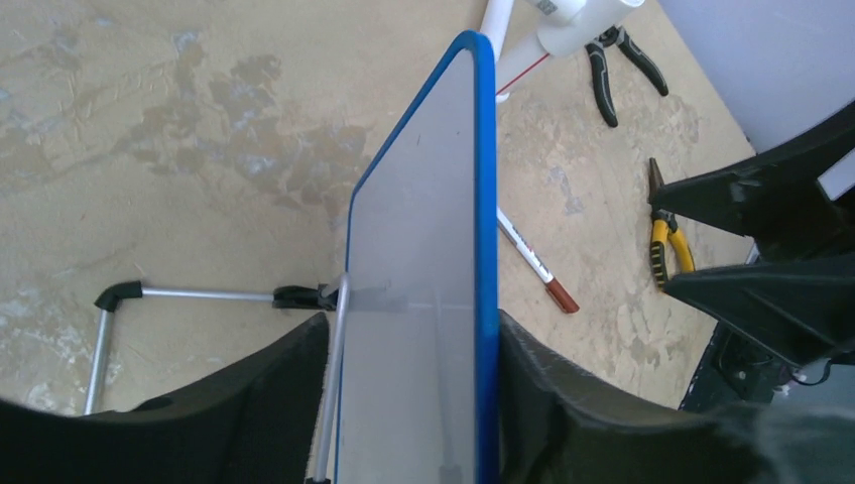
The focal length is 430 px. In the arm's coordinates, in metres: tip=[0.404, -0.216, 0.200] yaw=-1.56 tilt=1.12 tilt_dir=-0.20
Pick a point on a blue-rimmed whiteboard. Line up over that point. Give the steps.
Blue-rimmed whiteboard: pixel (416, 390)
Where the gripper would land: (317, 334)
Offset right in the picture ~ 0.008 m
Offset up in the picture ~ -0.025 m
Picture right, in the arm's axes = (cos(yaw), sin(yaw)) = (cos(-1.56), sin(-1.56)) = (0.011, -1.000)
Picture up, in the arm's axes = (-sin(yaw), cos(yaw)) = (1.000, 0.011)
Move = offset right * picture right + offset up * picture up = 0.008 * (0.011, -1.000) + (-0.025) * (1.000, 0.011) = (-0.025, -0.008) m
Goal = tip + move = (0.404, -0.216) + (-0.025, -0.008) = (0.379, -0.224) m
Distance to move = sqrt((-0.025)**2 + (-0.008)**2) = 0.026 m
Lined up already (within 0.02 m)? 0.026 >= 0.02, so no
